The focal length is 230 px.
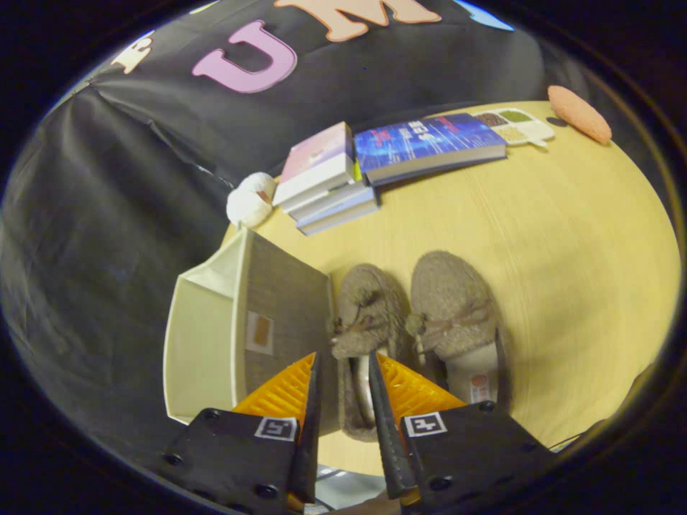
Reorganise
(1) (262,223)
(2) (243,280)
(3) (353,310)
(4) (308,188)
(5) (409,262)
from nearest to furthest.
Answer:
(2) (243,280), (3) (353,310), (5) (409,262), (4) (308,188), (1) (262,223)

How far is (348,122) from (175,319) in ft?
2.566

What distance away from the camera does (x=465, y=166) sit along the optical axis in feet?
1.111

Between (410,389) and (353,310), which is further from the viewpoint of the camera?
(353,310)

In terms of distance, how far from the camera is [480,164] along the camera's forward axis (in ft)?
1.061

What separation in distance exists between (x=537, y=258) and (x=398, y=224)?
217mm

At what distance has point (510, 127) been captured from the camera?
30.7cm

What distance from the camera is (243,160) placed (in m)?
0.784

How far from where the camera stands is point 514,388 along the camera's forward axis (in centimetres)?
15.4

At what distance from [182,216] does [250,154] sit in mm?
367

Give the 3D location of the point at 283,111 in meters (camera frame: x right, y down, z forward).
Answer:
(-0.196, -0.552, 0.614)

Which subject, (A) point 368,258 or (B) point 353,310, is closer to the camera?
(B) point 353,310

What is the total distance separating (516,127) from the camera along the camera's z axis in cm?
29.9

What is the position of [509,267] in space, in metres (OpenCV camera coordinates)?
(0.195, 0.012, 0.226)

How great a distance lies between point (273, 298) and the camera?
0.235 metres

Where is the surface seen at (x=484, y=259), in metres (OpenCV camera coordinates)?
(0.171, 0.001, 0.251)

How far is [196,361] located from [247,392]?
21.3 cm

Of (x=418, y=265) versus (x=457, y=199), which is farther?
(x=457, y=199)

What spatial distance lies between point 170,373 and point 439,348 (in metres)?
0.347

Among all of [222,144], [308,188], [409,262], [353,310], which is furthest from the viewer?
[222,144]

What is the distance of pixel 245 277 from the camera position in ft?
0.693

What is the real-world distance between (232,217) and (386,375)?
59.8cm

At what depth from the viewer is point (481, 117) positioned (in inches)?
14.27
